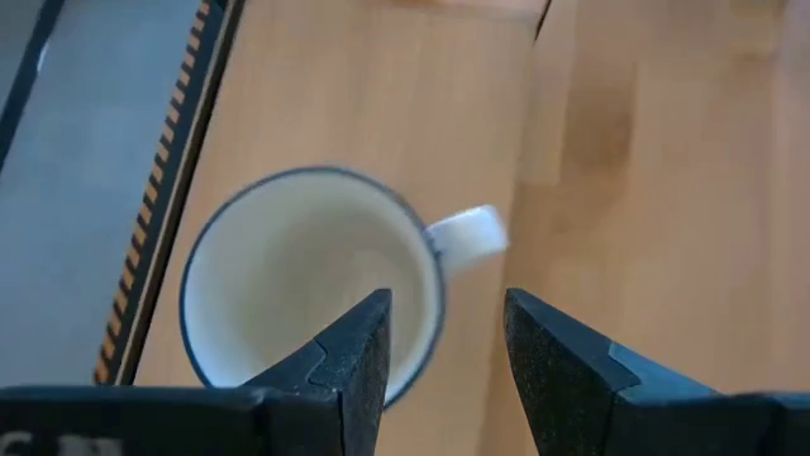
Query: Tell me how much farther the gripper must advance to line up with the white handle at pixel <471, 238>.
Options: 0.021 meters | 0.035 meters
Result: 0.035 meters
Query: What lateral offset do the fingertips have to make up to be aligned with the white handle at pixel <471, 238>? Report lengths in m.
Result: 0.011 meters right.
